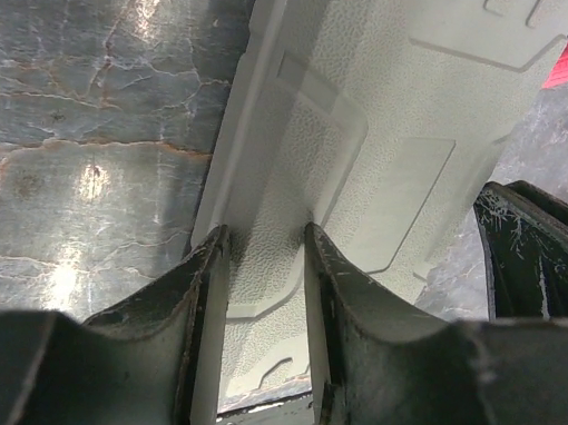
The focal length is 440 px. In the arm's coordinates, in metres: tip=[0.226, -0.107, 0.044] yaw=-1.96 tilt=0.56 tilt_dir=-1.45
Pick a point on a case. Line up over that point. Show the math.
Case: pixel (398, 101)
Where the gripper would land: (264, 238)
Error right in the picture ≈ 0.039 m
Error up in the picture ≈ 0.046 m
Picture right, in the arm's axes = (cos(yaw), sin(yaw)) = (cos(-1.96), sin(-1.96)) = (-0.379, -0.925)
Picture up, in the arm's axes = (-sin(yaw), cos(yaw)) = (0.925, -0.379)
Move = error right × picture right + error up × picture up = 0.039 × (-0.379, -0.925) + 0.046 × (0.925, -0.379) = (0.028, -0.054) m
New position = tip + move = (0.226, -0.107) + (0.028, -0.054) = (0.254, -0.161) m
Distance to move = √(0.028² + (-0.054)²) = 0.061 m
Lined up before moving (within 0.02 m)? 0.061 ≥ 0.02, so no
